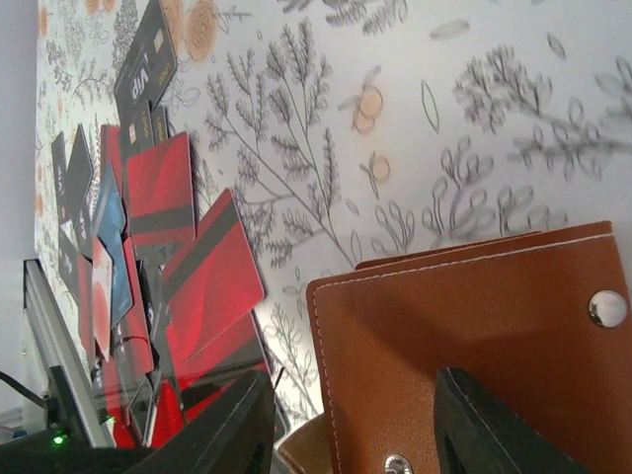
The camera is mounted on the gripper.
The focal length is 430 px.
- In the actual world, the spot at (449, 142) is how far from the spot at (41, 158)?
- roughly 534 mm
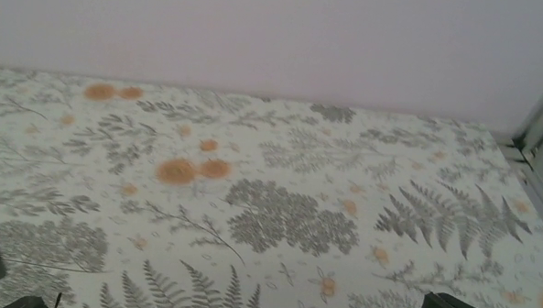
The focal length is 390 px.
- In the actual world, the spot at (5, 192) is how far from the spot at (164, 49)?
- roughly 250 mm
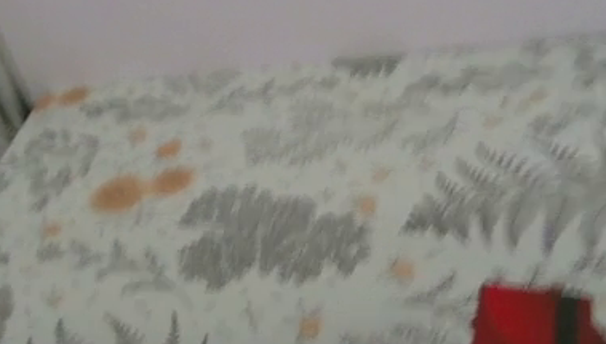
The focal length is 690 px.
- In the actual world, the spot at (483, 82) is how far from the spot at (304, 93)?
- roughly 134 mm
